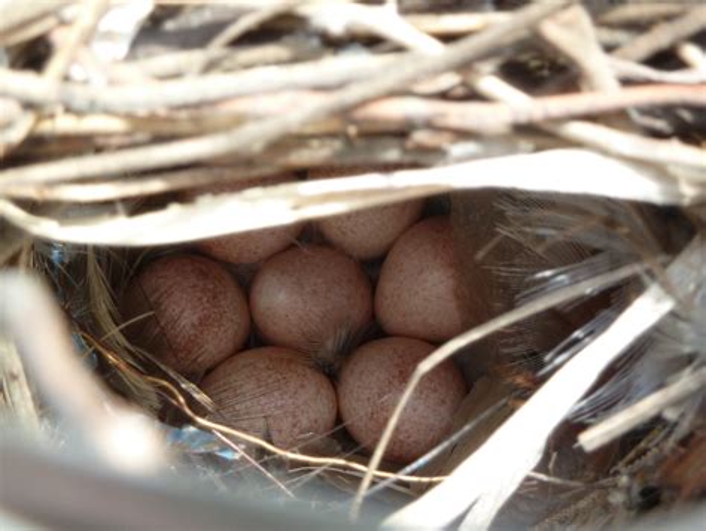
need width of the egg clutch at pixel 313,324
1.6 inches

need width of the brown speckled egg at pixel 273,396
0.4 inches

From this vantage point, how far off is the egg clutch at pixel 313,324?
6.5 inches

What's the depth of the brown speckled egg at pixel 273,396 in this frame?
6.3 inches

